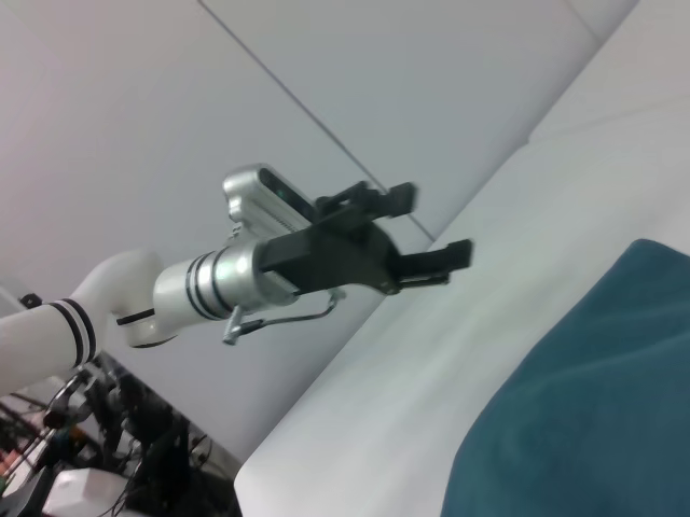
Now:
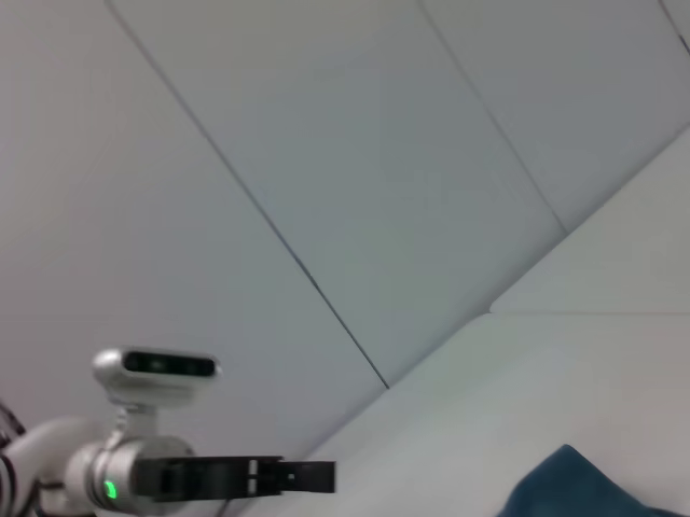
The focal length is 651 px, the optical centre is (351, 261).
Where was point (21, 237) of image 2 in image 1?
[34, 140]
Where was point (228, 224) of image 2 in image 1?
[237, 96]
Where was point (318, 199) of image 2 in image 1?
[327, 55]
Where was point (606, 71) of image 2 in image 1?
out of view
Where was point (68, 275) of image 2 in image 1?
[89, 171]
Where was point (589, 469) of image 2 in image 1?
[645, 252]
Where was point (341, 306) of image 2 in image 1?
[368, 165]
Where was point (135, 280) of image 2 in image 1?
[156, 168]
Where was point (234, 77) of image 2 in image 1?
out of view
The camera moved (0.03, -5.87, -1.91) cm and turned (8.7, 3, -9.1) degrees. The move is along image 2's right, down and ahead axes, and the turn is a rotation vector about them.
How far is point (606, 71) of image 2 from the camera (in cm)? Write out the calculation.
Same point in image 1: out of view, so can't triangulate
Depth ≈ 111.5 cm
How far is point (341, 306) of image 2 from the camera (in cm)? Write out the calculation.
Same point in image 1: (368, 165)
Lens distortion: small
With the camera's turn undone = (368, 165) rotated by (-8.7, -3, 9.1) degrees = (341, 265)
Shift in y = 265 - 306 = -41 px
Pixels from centre = 265 - 261 = 4 px
Depth = (focal length * move down - pixels from centre * move ahead) / shift = (651 * (-5.87) - 4 * (-1.91)) / (-41) = (-3821.37 - (-7.64)) / (-41) = -3813.73 / (-41) = 93.0 cm
